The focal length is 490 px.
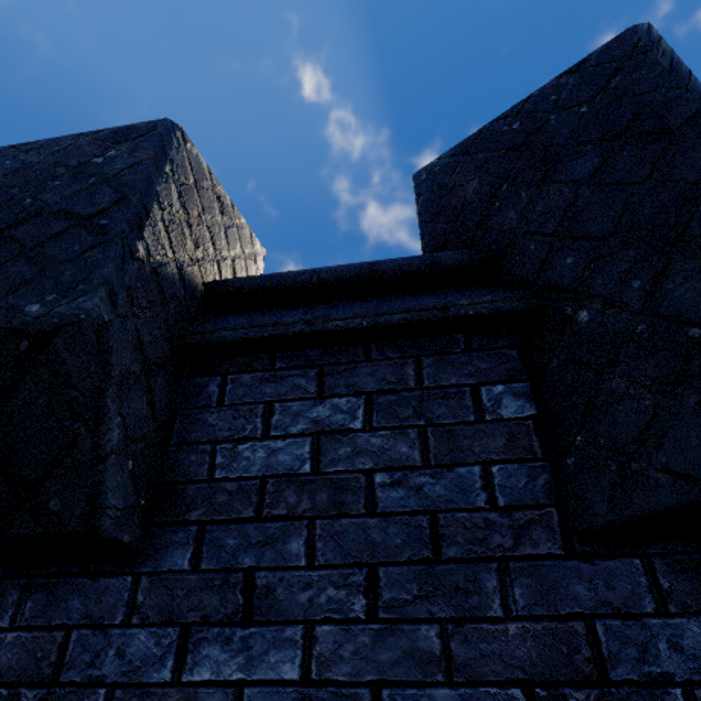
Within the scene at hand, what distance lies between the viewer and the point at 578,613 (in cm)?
125

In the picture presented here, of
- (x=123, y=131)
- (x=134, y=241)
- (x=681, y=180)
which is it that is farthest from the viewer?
(x=123, y=131)

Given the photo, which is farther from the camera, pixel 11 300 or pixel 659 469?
pixel 11 300

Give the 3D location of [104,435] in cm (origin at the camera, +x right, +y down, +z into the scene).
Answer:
(-74, 26, 142)

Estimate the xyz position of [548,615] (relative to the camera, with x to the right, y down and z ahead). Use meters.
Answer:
(0.53, 0.71, 1.26)

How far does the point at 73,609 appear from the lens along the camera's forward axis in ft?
4.72

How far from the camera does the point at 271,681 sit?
1.25 meters

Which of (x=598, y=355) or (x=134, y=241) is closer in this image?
(x=598, y=355)

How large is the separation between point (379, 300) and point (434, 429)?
66 centimetres

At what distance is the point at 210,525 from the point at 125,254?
3.16 feet

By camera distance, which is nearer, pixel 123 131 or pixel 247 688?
pixel 247 688

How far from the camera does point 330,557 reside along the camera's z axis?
4.69 ft

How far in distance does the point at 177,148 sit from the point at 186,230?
0.35 metres

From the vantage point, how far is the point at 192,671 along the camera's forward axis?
1288 millimetres

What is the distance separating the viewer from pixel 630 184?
5.51 ft

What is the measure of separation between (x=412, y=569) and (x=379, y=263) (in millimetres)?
1309

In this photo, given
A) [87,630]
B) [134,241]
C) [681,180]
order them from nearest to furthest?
[87,630]
[681,180]
[134,241]

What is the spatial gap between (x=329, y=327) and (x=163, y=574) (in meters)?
1.02

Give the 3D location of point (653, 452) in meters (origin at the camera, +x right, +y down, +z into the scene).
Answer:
(0.79, 0.27, 1.28)

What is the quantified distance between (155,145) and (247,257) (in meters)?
0.98

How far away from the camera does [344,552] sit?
1.43 metres

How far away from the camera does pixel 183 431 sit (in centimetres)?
178

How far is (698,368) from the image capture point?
128cm
